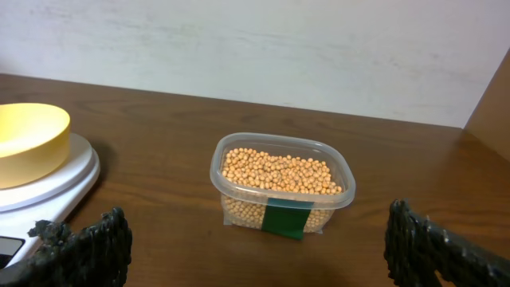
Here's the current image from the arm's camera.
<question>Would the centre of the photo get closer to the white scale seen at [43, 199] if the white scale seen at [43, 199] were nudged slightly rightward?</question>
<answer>yes</answer>
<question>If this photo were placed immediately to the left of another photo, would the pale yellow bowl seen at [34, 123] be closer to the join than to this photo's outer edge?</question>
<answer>no</answer>
